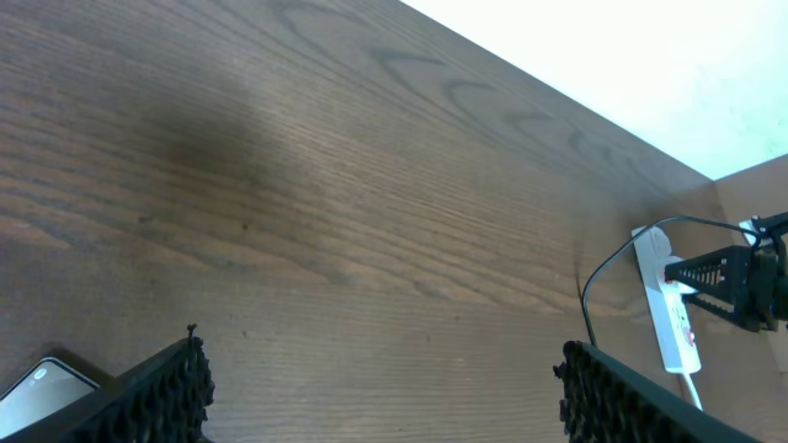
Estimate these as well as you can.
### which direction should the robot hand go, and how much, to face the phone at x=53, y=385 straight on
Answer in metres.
left: 0.172, then down: 0.089

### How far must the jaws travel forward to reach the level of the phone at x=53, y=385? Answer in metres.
0.071

